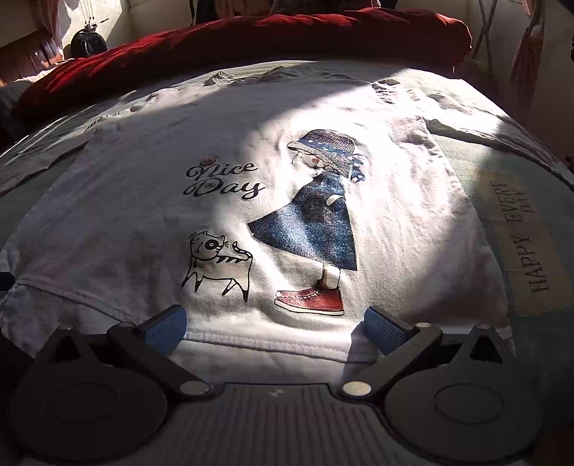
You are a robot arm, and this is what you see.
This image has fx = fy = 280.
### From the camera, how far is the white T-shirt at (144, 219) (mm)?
193

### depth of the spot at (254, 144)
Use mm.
252

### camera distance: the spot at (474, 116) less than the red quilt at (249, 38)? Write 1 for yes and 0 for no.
1

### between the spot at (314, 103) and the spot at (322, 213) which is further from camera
spot at (314, 103)

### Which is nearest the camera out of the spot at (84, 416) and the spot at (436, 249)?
spot at (84, 416)

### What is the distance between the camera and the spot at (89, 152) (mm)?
307

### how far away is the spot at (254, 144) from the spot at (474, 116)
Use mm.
326

